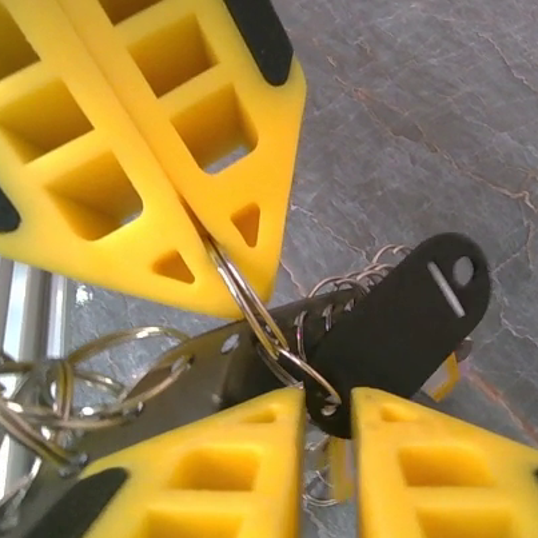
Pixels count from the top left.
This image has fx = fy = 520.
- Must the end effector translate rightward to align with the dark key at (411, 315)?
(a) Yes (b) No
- (a) Yes
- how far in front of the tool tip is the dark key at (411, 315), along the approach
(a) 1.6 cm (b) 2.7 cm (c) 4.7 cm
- (a) 1.6 cm
